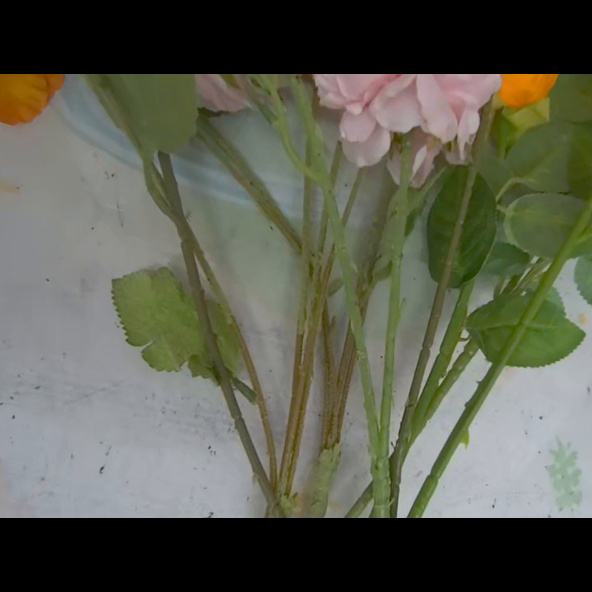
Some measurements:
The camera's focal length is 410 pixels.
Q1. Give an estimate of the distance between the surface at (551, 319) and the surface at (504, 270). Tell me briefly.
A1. About 1.2 in.

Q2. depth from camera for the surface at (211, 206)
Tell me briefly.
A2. 8.4 in or so.

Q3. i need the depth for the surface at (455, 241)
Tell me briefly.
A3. 6.7 in.

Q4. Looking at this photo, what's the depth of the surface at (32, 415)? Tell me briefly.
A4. About 7.7 in from the camera.

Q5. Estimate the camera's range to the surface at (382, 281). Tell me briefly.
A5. Roughly 8.2 in.

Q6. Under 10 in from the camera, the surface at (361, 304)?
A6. yes

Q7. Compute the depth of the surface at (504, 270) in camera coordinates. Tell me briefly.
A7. The camera is 7.0 in from the surface at (504, 270).

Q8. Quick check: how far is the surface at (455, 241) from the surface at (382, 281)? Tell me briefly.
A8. About 1.9 in apart.

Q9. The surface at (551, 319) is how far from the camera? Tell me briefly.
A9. Approximately 6.2 in.

